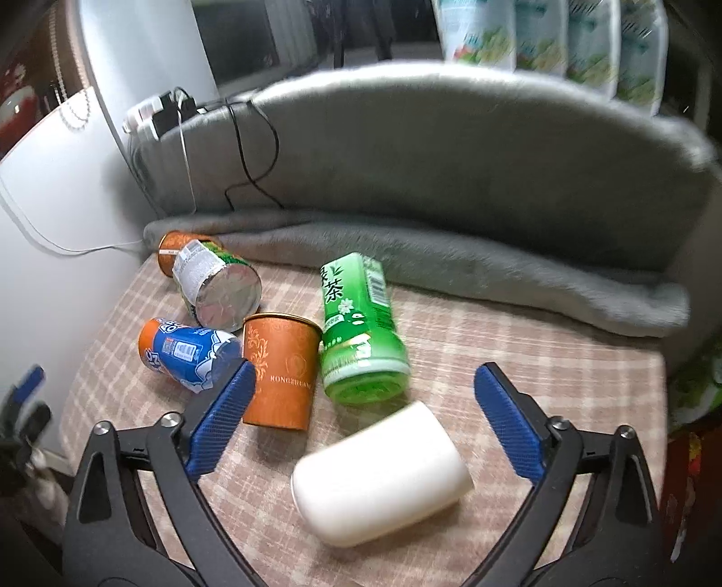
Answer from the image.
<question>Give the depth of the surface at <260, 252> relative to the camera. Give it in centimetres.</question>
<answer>33.2 cm</answer>
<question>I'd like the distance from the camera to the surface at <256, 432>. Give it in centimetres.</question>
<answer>21.0 cm</answer>
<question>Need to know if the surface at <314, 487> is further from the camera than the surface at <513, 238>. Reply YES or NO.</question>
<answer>NO</answer>
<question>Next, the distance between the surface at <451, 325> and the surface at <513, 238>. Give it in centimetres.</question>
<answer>10.7 cm</answer>
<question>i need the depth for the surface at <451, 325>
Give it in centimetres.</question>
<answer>24.9 cm</answer>
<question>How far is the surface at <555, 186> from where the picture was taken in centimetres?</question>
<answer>18.7 cm</answer>
